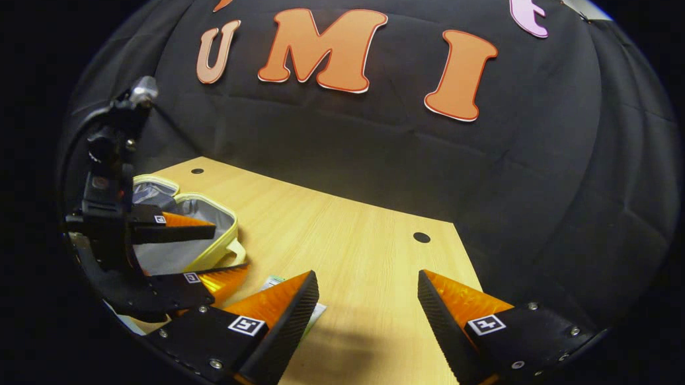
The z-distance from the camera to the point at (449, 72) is 15.9in.
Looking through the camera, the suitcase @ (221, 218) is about 16.9in away.
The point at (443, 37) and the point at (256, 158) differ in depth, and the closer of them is the point at (443, 37).
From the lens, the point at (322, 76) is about 19.6in away.
